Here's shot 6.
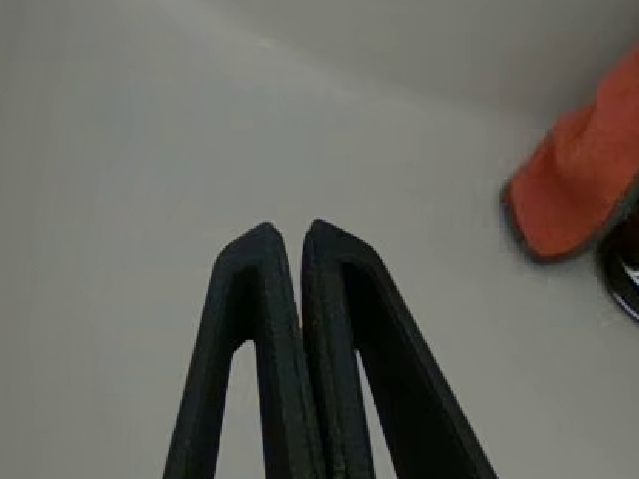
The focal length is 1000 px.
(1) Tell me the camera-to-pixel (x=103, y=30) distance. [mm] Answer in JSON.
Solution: {"estimate_mm": 403}
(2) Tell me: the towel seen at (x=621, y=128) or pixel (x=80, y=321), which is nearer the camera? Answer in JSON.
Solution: {"estimate": "pixel (x=80, y=321)"}
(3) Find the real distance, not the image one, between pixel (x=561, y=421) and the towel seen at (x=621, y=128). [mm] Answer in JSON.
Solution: {"estimate_mm": 116}
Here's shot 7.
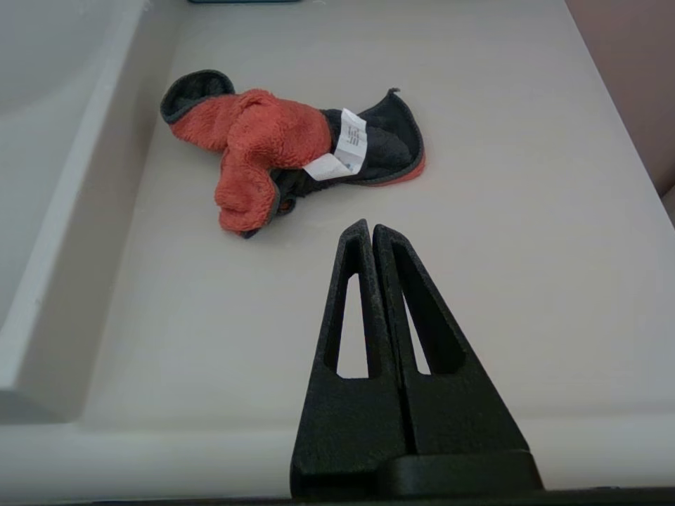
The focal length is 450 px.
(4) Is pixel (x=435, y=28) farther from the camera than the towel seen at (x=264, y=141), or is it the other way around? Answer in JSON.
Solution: {"estimate": "pixel (x=435, y=28)"}
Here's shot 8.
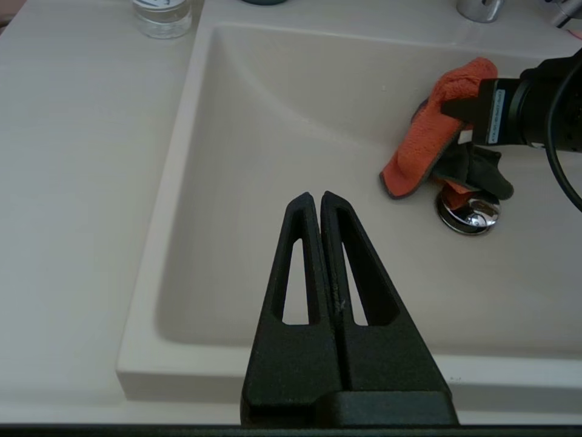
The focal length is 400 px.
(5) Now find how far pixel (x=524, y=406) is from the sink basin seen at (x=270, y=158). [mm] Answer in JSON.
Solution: {"estimate_mm": 306}
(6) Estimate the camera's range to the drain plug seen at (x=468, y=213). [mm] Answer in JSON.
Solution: {"estimate_mm": 429}
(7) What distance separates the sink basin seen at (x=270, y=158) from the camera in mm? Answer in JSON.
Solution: {"estimate_mm": 421}
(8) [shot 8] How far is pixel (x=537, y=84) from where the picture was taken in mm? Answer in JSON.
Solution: {"estimate_mm": 296}
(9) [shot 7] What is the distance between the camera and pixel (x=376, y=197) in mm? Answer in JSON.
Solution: {"estimate_mm": 321}
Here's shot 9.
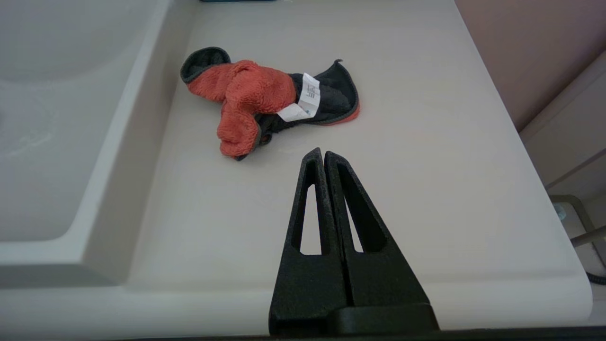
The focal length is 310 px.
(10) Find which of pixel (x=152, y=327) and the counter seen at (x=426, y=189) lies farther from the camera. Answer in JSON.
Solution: {"estimate": "counter seen at (x=426, y=189)"}
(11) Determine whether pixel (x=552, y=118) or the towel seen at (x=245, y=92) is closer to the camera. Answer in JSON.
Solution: {"estimate": "towel seen at (x=245, y=92)"}
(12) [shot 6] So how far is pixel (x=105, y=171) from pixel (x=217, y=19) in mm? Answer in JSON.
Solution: {"estimate_mm": 103}
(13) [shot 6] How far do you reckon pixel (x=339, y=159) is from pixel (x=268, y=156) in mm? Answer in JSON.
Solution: {"estimate_mm": 34}
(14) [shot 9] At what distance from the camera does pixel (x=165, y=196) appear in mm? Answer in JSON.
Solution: {"estimate_mm": 288}
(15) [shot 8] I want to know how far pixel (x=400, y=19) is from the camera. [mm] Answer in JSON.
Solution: {"estimate_mm": 429}
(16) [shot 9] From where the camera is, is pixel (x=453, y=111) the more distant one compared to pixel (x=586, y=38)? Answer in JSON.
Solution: {"estimate": false}
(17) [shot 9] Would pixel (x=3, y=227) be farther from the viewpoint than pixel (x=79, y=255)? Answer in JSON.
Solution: {"estimate": true}
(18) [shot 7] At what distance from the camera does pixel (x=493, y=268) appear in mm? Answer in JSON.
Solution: {"estimate_mm": 292}
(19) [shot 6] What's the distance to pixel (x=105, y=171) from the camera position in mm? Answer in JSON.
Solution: {"estimate_mm": 375}
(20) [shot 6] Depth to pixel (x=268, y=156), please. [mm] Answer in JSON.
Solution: {"estimate_mm": 436}
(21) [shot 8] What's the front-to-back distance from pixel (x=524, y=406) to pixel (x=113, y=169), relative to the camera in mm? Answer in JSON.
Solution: {"estimate_mm": 116}
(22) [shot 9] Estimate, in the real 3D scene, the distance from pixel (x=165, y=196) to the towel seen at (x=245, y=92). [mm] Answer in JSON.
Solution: {"estimate_mm": 125}
